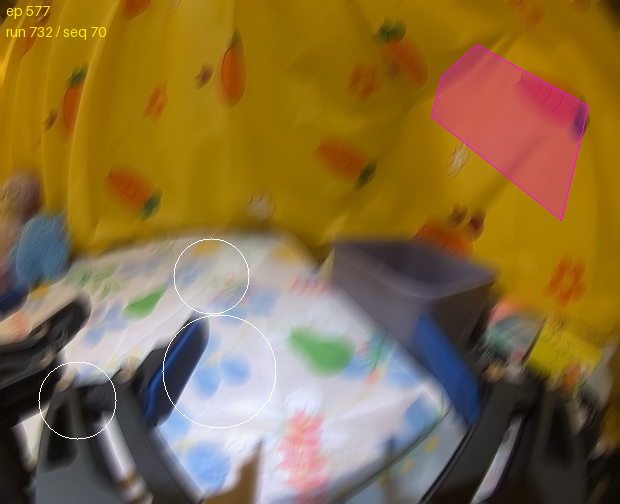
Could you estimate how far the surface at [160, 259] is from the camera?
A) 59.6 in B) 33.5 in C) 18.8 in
C) 18.8 in
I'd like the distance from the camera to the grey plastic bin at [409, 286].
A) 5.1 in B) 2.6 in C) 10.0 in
C) 10.0 in
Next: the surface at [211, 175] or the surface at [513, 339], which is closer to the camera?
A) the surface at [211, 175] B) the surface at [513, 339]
B) the surface at [513, 339]
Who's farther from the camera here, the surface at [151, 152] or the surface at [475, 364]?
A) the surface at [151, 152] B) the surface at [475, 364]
A) the surface at [151, 152]
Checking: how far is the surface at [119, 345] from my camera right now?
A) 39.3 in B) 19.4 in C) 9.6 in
C) 9.6 in
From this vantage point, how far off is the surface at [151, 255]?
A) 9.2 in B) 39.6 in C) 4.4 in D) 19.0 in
D) 19.0 in
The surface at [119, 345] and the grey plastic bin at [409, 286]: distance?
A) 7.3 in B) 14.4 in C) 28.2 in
B) 14.4 in
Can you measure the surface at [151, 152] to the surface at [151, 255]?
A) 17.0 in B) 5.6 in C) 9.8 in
C) 9.8 in
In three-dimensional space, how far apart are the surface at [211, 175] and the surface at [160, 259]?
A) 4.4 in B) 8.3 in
B) 8.3 in
